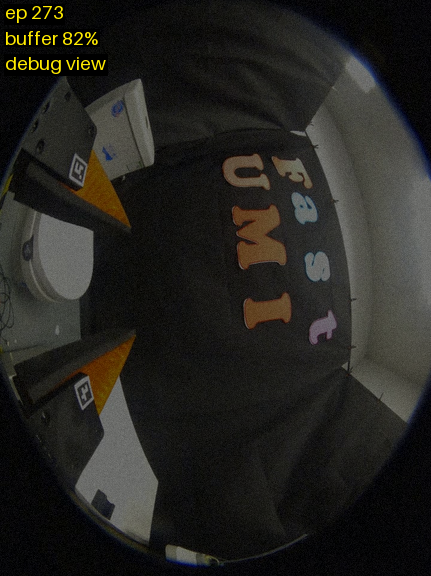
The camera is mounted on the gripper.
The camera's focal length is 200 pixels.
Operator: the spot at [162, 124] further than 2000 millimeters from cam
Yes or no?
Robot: no
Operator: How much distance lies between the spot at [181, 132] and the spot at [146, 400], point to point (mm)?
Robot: About 1848 millimeters, straight-line.
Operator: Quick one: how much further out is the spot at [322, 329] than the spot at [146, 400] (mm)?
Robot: 190 millimeters behind.
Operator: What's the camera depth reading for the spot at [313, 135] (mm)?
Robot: Its depth is about 1347 millimeters.
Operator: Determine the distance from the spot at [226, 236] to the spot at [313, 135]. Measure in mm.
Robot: approx 1757 millimeters
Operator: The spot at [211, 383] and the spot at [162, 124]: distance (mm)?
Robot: Estimated: 1759 millimeters.
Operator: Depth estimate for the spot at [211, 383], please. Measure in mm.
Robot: Depth: 1057 millimeters.
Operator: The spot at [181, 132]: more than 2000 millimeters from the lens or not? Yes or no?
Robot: no
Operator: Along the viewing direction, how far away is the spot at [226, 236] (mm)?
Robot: The camera is 1161 millimeters from the spot at [226, 236].
